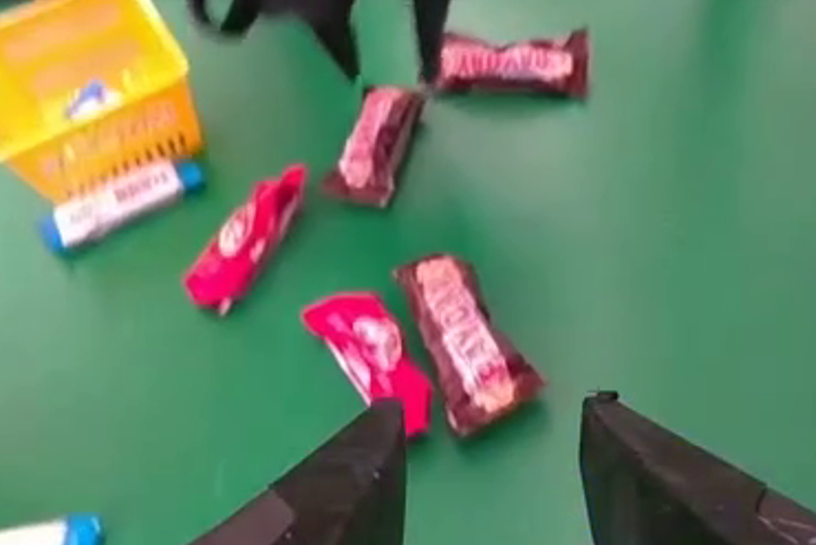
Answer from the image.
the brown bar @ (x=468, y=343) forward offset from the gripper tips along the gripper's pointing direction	17.7 centimetres.
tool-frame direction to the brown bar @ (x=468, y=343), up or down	Down.
